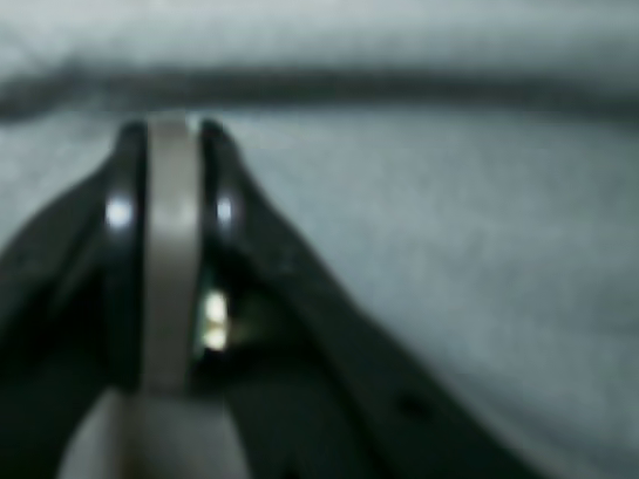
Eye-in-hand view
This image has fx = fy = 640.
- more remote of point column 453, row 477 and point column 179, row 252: Point column 179, row 252
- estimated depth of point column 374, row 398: 6.9 cm
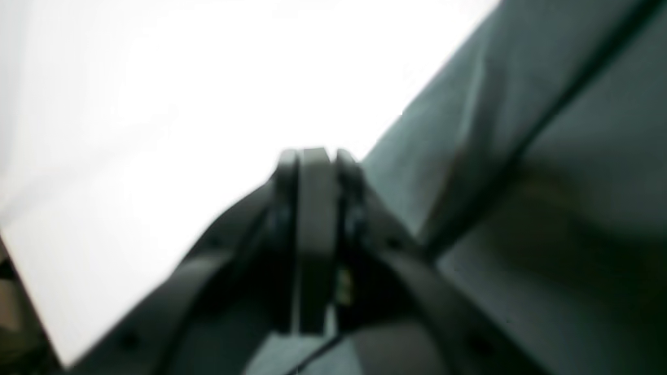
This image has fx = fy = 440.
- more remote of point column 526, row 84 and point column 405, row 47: Point column 405, row 47
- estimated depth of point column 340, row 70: 16.7 cm
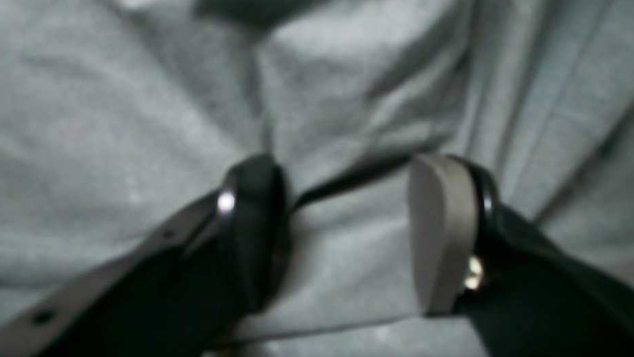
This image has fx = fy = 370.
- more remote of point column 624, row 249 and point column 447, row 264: Point column 624, row 249
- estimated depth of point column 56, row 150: 12.1 cm
